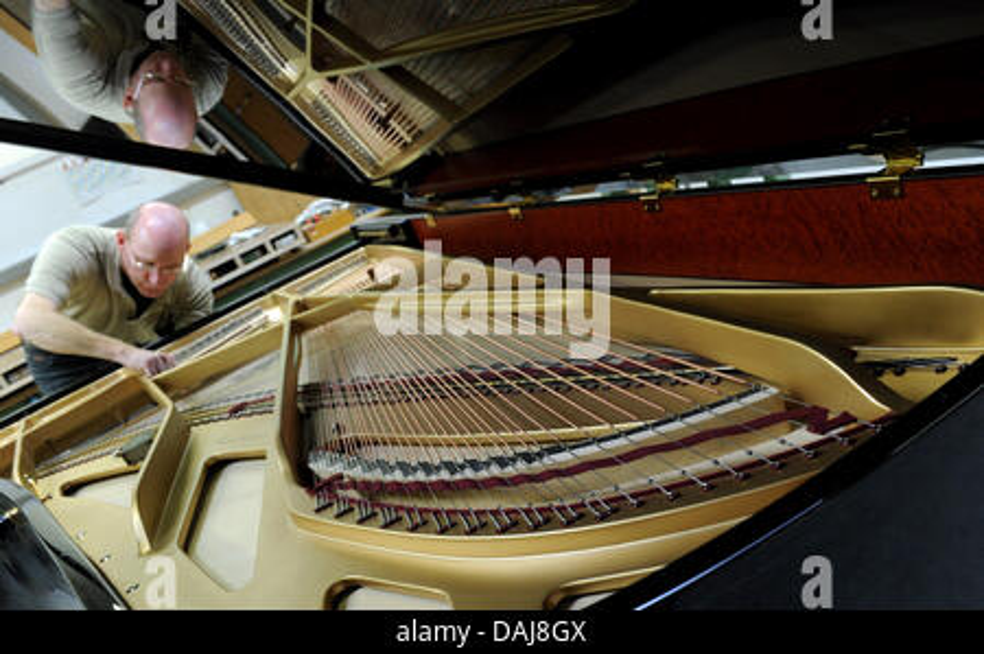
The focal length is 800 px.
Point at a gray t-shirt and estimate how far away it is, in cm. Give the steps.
Location: (103, 287)
Opposite edges: (36, 261), (204, 316)
Apparent span = sqrt((204 - 36)^2 + (316 - 261)^2) = 177 px
Real span ≈ 55.4 cm
Depth = focal length * real span / apparent span = 800 * 55.4 / 177 = 250.4 cm
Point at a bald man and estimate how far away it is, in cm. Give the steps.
Location: (110, 298)
Opposite edges: (27, 359), (189, 239)
Apparent span = sqrt((189 - 27)^2 + (359 - 239)^2) = 202 px
Real span ≈ 61.6 cm
Depth = focal length * real span / apparent span = 800 * 61.6 / 202 = 244.0 cm
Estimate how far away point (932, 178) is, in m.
1.07
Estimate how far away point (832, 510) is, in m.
0.86
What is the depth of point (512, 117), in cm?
167.4
